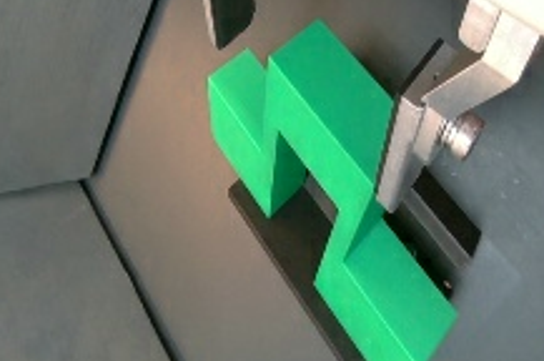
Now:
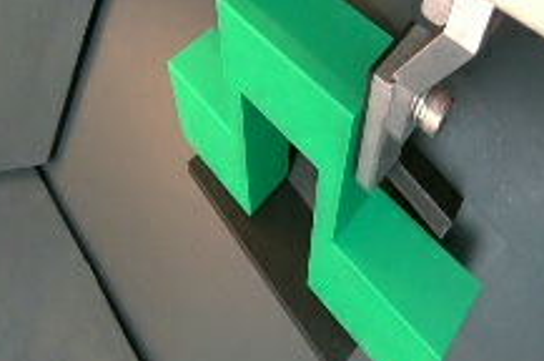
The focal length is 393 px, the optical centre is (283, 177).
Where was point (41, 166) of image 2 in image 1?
[84, 180]
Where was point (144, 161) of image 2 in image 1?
[182, 181]
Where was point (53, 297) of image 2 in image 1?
[95, 302]
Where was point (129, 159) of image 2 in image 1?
[168, 178]
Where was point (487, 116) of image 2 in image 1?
[505, 160]
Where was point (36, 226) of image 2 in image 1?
[79, 236]
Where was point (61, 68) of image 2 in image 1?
[107, 92]
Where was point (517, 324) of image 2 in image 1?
[530, 351]
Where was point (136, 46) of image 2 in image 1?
[178, 75]
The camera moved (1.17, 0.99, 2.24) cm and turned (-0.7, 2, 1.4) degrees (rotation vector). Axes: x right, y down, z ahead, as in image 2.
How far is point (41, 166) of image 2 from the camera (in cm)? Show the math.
In image 1: (84, 180)
Lens distortion: small
Corrected for the turn = (84, 180) rotated by (0.7, -2, -1.4) degrees = (67, 180)
Disparity in x = 67 - 41 = 26 px
Pixels from centre = 67 - 283 = -216 px
Depth = (focal length · move right - pixels from centre · move ahead) / disparity = (393 · 1.17 - (-216) · 2.24) / 26 = (459.81 - (-483.84)) / 26 = 943.65 / 26 = 36.3 cm
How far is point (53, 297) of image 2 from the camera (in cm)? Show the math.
In image 1: (95, 302)
Lens distortion: small, but non-square pixels can throw off triangulation
Depth ≈ 32.3 cm
